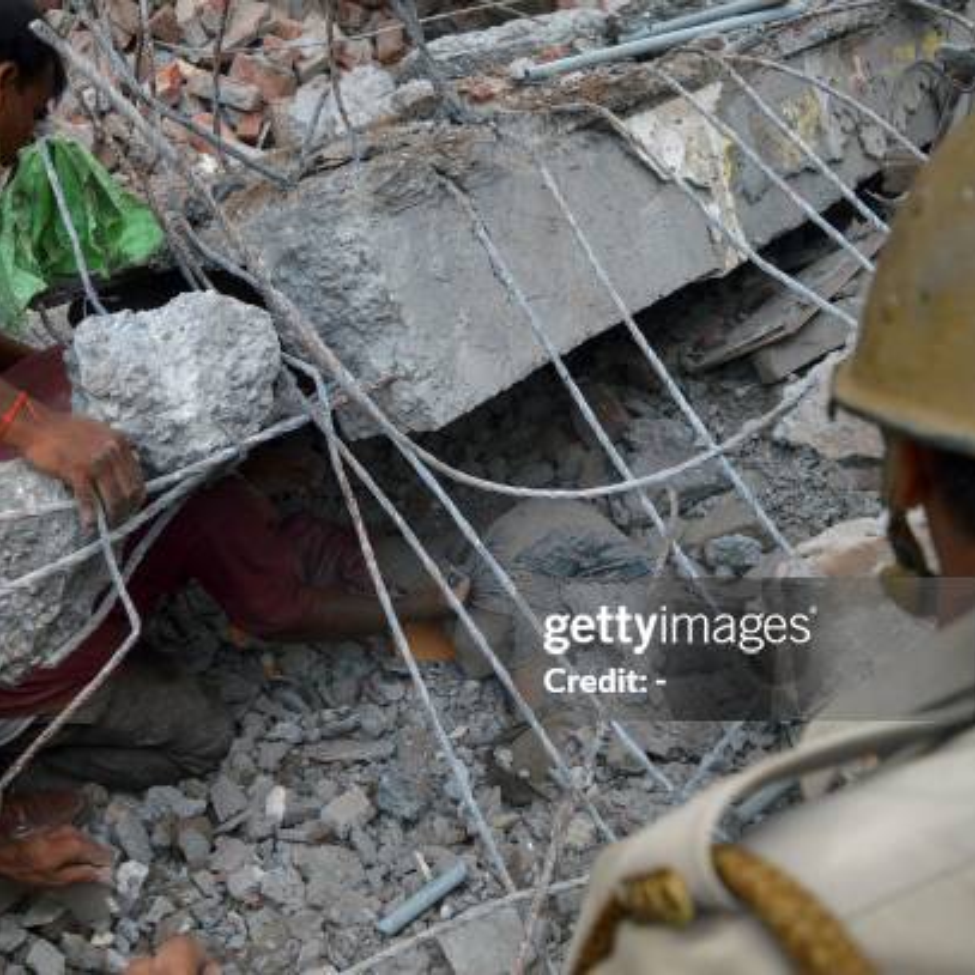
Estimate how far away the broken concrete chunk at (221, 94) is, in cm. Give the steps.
Edge pixels: (186, 78), (264, 104)
Physical size: about 34.3 cm
Size in the image = sqrt((264 - 186)^2 + (104 - 78)^2) = 82 px
Focal length: about 1250 px
Distance from the camera = focal length * physical size / size in the image = 1250 * 34.3 / 82 = 522.9 cm
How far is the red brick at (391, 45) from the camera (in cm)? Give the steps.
Edge pixels: (391, 19), (391, 64)
Physical size: about 20.2 cm
Size in the image = 64 - 19 = 45 px
Distance from the camera = focal length * physical size / size in the image = 1250 * 20.2 / 45 = 561.1 cm
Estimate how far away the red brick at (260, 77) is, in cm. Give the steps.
Edge pixels: (237, 54), (291, 94)
Physical size: about 29.2 cm
Size in the image = sqrt((291 - 237)^2 + (94 - 54)^2) = 67 px
Distance from the camera = focal length * physical size / size in the image = 1250 * 29.2 / 67 = 544.8 cm
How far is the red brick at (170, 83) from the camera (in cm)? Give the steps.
Edge pixels: (170, 61), (170, 105)
Physical size: about 18.6 cm
Size in the image = 105 - 61 = 44 px
Distance from the camera = focal length * physical size / size in the image = 1250 * 18.6 / 44 = 528.4 cm
